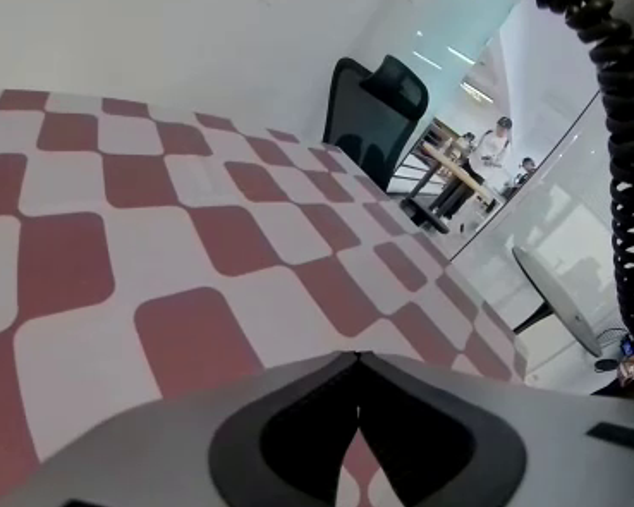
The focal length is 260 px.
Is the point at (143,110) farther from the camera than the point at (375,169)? no
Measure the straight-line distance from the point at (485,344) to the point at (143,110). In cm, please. 57.5 centimetres
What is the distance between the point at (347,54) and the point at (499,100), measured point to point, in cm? 264.2 centimetres
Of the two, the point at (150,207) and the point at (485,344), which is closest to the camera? the point at (150,207)
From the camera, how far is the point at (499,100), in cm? 235.4 centimetres
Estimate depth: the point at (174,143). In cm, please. 28.8 centimetres
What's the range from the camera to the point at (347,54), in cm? 99.2 centimetres
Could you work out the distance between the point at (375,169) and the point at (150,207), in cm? 109.3 centimetres
